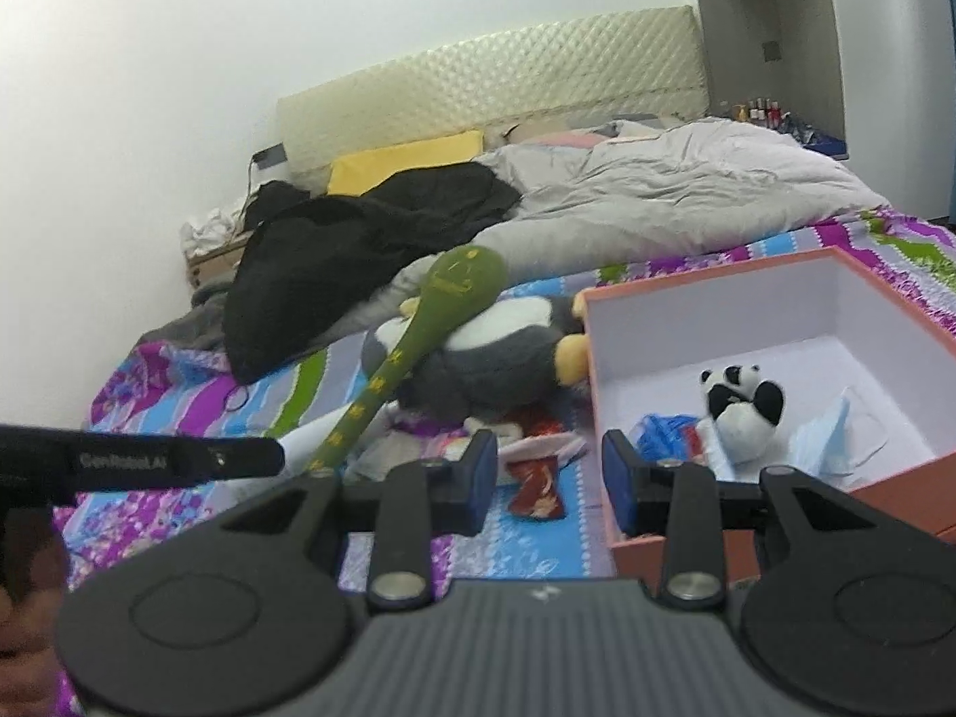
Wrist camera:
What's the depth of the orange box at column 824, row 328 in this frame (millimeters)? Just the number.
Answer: 559
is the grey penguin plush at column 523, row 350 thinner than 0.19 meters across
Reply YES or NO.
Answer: YES
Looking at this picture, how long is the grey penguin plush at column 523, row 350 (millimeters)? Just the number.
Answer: 236
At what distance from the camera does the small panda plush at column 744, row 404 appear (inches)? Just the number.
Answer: 16.5
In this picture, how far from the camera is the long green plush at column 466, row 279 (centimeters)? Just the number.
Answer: 57.7
